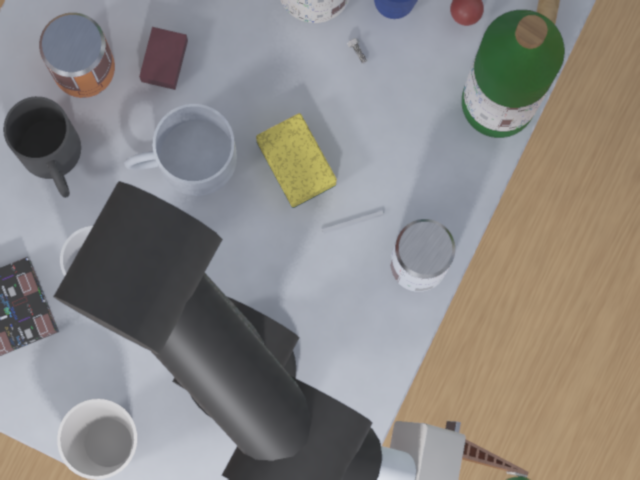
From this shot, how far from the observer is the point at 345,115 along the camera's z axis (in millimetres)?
2076

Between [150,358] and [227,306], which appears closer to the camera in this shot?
[227,306]

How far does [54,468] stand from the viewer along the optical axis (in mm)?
2763

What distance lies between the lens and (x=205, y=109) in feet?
6.578

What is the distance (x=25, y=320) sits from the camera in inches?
79.08

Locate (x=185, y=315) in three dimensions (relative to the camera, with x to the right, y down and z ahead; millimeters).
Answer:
(-107, 60, 1410)

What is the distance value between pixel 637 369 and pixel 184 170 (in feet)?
3.364

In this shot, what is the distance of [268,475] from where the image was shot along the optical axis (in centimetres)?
152.3

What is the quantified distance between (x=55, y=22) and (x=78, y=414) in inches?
17.14

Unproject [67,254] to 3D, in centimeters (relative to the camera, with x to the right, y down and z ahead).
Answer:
(-27.8, 1.6, 195.1)

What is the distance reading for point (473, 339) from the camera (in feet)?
9.184

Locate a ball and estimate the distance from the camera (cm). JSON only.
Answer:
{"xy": [467, 11], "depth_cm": 205.7}

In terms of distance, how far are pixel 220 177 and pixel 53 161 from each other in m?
0.187

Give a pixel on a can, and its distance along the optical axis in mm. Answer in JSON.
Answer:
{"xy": [77, 55], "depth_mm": 1971}

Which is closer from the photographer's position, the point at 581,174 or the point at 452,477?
the point at 452,477

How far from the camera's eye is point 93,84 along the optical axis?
202.6 cm

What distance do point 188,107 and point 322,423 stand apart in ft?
1.910

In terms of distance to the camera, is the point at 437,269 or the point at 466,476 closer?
the point at 437,269

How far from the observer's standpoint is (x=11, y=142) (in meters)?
1.990
